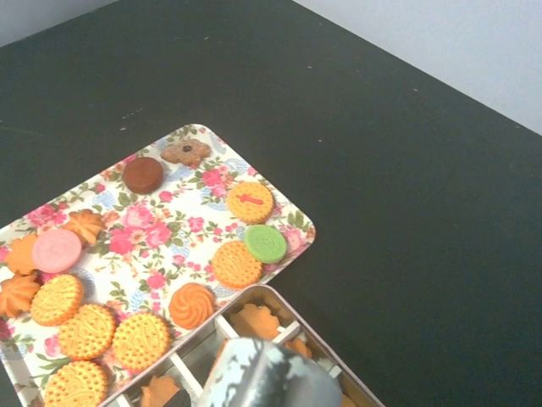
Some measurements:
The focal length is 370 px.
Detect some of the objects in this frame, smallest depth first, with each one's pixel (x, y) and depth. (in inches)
1. orange swirl cookie: [77, 383], 11.5 in
2. orange swirl cookie: [141, 340], 12.3 in
3. orange swirl cookie: [85, 336], 12.3 in
4. orange flower-shaped cookie: [253, 320], 12.5 in
5. orange swirl cookie: [57, 301], 12.7 in
6. orange swirl cookie: [190, 305], 12.8 in
7. orange swirl cookie: [19, 260], 13.7 in
8. pink round cookie: [54, 251], 13.7 in
9. orange swirl cookie: [233, 265], 13.8 in
10. green round cookie: [266, 243], 14.3 in
11. orange flower-shaped cookie: [86, 224], 14.6 in
12. orange swirl cookie: [252, 203], 15.3 in
13. brown chocolate cookie: [141, 175], 15.9 in
14. brown flower-shaped cookie: [190, 151], 17.1 in

